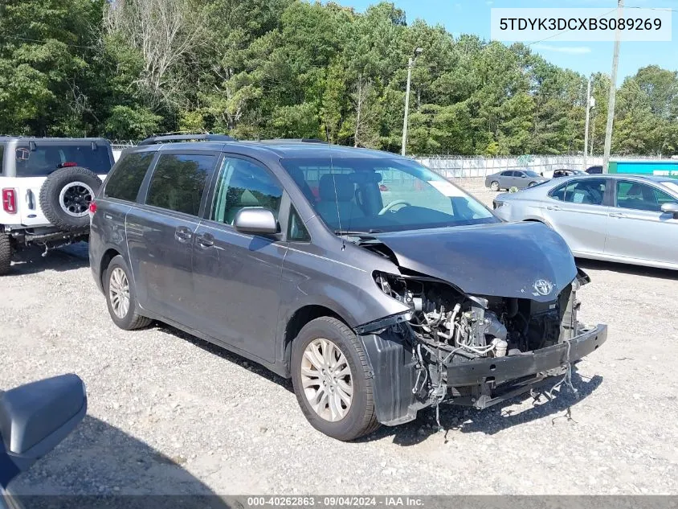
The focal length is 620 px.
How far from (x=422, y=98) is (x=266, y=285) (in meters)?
59.5

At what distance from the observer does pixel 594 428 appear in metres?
4.30

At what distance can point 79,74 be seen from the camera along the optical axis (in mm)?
39699

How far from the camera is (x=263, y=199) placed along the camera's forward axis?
4594mm

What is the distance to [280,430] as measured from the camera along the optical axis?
418cm

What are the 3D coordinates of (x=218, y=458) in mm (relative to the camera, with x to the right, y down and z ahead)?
(-740, 1258, 3821)

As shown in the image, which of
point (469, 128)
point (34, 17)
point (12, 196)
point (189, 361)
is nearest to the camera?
point (189, 361)

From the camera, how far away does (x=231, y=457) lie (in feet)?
12.6

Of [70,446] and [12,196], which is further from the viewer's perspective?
[12,196]

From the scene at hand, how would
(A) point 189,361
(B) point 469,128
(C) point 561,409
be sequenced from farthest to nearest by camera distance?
(B) point 469,128, (A) point 189,361, (C) point 561,409

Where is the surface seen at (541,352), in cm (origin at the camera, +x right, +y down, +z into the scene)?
(127, 61, 388)

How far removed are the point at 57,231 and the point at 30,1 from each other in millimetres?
31368

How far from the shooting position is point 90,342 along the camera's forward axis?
5.92 metres

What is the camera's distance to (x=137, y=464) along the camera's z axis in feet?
12.3

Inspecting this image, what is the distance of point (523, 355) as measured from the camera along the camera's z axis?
3786mm

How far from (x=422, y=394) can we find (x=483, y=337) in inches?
20.4

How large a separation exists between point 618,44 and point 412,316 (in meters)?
23.5

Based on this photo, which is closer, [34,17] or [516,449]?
[516,449]

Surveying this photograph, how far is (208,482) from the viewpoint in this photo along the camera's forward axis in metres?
3.55

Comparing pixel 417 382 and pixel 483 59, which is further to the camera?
pixel 483 59

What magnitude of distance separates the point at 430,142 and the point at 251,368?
5547 cm

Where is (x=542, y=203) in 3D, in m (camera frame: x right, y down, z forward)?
(3.39, -0.84, 10.31)

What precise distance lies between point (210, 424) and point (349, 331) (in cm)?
127
